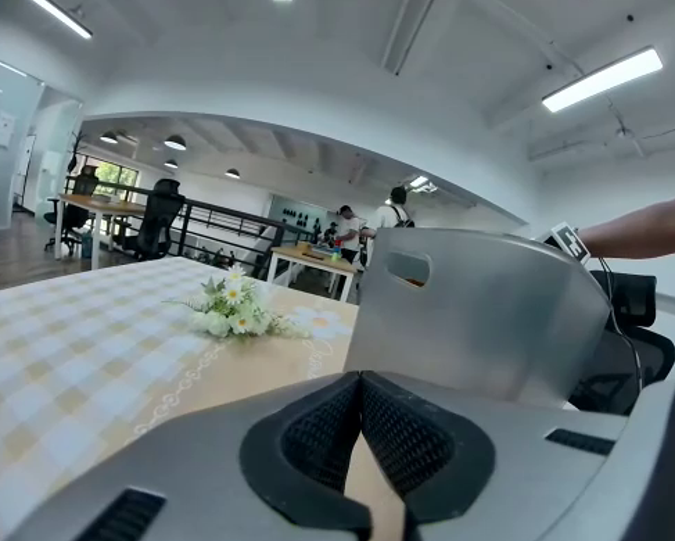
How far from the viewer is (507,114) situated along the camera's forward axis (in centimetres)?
204.7

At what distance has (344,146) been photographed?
2.717 meters

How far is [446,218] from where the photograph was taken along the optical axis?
17.103 feet

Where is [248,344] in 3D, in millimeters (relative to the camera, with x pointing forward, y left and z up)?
(381, 173, -142)

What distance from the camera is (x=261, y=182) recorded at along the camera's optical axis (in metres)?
4.976

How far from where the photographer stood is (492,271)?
112 millimetres

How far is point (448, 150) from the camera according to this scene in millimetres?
2618

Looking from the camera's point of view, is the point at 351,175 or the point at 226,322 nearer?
the point at 226,322

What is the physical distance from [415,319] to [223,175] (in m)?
5.984

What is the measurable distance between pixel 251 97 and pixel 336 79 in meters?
1.225

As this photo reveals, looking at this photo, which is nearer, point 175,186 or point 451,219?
point 175,186

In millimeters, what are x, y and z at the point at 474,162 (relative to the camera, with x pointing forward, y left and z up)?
(2640, -2095, 1690)

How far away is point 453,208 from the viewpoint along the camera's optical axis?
5017 millimetres

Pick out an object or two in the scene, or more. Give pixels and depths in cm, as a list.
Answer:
- container wall (483, 321): 11.4 cm

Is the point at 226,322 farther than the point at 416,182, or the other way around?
the point at 416,182

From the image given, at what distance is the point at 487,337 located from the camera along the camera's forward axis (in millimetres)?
110

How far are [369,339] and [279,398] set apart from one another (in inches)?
7.90

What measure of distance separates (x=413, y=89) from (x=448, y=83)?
1.798ft
